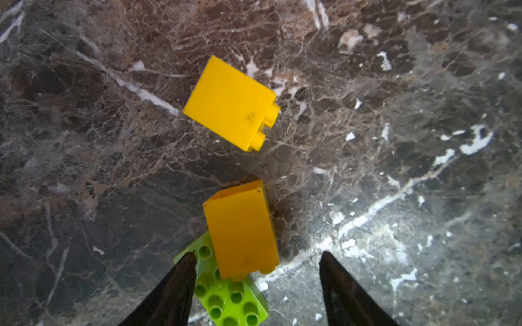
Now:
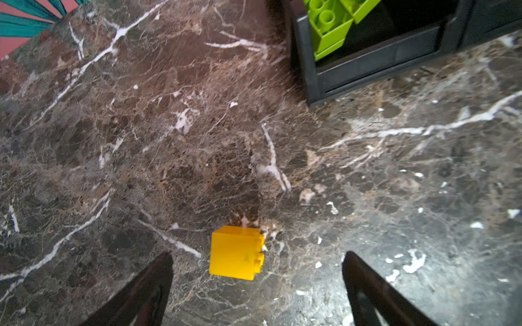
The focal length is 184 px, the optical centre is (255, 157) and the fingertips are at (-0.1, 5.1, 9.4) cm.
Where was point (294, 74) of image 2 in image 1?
out of view
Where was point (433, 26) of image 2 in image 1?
out of view
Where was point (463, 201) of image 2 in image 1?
out of view
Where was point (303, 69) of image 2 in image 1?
out of view
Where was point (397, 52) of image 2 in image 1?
out of view
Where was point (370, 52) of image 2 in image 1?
out of view
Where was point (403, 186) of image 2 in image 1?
[487, 40]
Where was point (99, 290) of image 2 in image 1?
[9, 153]
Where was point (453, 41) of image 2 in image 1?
out of view
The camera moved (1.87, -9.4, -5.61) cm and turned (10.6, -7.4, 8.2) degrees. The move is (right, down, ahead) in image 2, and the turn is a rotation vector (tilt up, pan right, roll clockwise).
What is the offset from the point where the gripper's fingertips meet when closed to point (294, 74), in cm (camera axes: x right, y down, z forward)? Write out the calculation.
Match in image 1: out of view, so can't triangulate
Depth by eye ≈ 20.0 cm
Right of the camera ≈ 4.2 cm
Down from the camera ≈ -8.4 cm
Offset = (right, down, depth) - fingertips = (4.2, -8.4, 20.0) - (-0.1, 5.1, 9.4) = (4.3, -13.5, 10.6) cm
Between the fingers? no
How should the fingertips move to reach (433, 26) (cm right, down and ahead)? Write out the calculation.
Match in image 1: out of view, so can't triangulate
Depth by eye ≈ 13.7 cm
Right of the camera ≈ 13.3 cm
Down from the camera ≈ -9.1 cm
Offset = (right, down, depth) - fingertips = (13.3, -9.1, 13.7) - (-0.1, 5.1, 9.4) = (13.4, -14.2, 4.3) cm
Between the fingers? no
